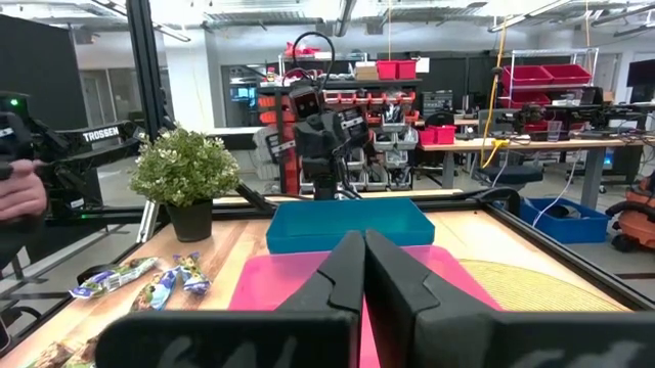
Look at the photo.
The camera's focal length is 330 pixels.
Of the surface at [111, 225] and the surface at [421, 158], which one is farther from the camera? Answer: The surface at [421, 158].
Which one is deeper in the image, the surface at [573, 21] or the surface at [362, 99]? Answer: The surface at [573, 21].
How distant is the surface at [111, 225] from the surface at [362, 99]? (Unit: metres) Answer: 1.77 meters.
